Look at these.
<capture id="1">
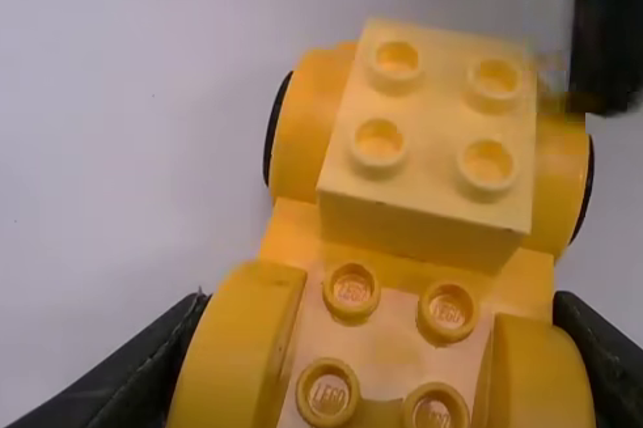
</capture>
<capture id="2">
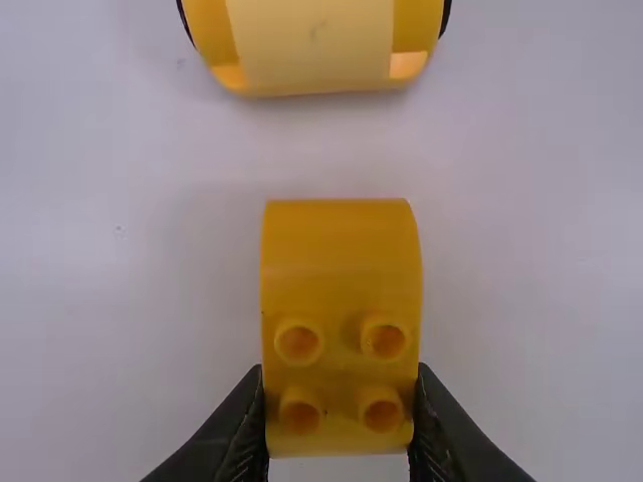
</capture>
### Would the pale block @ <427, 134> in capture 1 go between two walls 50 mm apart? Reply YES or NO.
YES

